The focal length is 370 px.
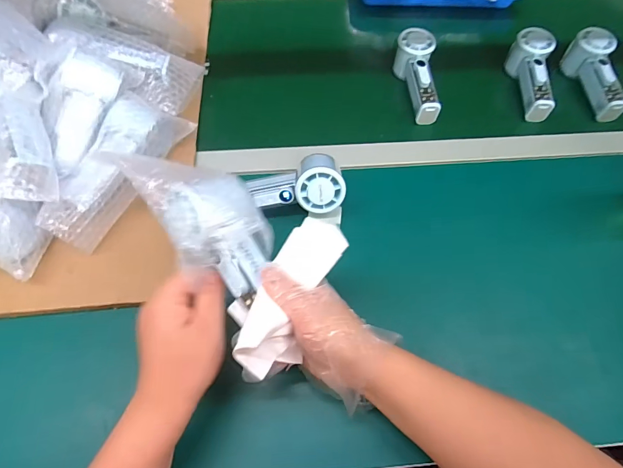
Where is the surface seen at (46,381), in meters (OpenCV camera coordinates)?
(-0.435, 0.244, 0.638)

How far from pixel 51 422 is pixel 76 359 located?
0.329 feet

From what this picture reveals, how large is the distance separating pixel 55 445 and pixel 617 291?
3.418 feet

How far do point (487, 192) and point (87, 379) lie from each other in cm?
101.3

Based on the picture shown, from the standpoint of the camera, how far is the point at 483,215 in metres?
1.049

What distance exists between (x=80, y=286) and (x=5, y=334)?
0.412 ft

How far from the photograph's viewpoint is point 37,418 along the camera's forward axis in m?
0.624

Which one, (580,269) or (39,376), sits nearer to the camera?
(39,376)

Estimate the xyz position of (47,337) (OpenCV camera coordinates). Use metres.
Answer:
(-0.437, 0.173, 0.645)

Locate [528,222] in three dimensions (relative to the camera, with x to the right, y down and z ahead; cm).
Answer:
(54.2, -2.9, 90.1)

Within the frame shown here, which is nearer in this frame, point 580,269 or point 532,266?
point 580,269

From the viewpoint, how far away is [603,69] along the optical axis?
0.546 m

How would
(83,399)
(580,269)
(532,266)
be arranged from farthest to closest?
(532,266) → (580,269) → (83,399)

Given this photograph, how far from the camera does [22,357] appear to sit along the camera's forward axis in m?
0.619

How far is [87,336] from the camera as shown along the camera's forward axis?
2.267 ft

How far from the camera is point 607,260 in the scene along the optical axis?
702 mm

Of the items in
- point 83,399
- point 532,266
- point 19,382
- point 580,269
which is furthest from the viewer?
point 532,266

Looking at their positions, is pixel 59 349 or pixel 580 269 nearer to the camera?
pixel 59 349

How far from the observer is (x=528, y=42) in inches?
22.47

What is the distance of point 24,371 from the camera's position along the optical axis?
2.030 ft

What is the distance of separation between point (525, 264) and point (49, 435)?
105.9 centimetres

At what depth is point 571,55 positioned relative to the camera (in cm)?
60.1

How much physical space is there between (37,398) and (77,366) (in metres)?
0.068
